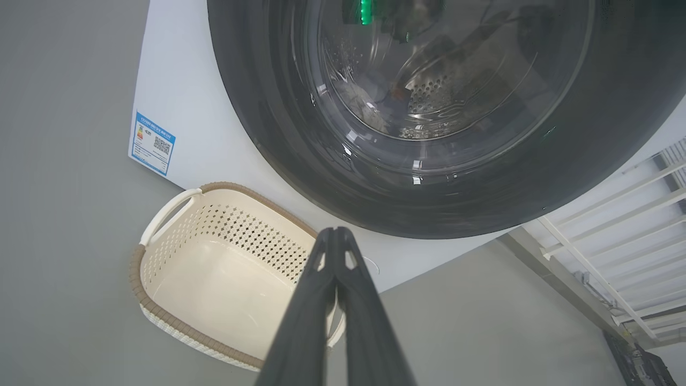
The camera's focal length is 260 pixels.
Where along the depth axis is point (196, 219), counting from the camera? (in inches) Answer in JSON.
=> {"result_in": 16.9}
Along the viewing direction, how far away is point (545, 138)? (in inches) Answer in JSON.
=> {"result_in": 11.3}
Point (312, 172) further away than point (288, 64)? Answer in JSON.
=> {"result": true}
If I'm looking through this camera, how far away is point (169, 19)? (in inches) Answer in JSON.
=> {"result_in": 11.8}
Depth estimate for point (297, 170), please. (in inches) Answer in JSON.
=> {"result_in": 14.3}
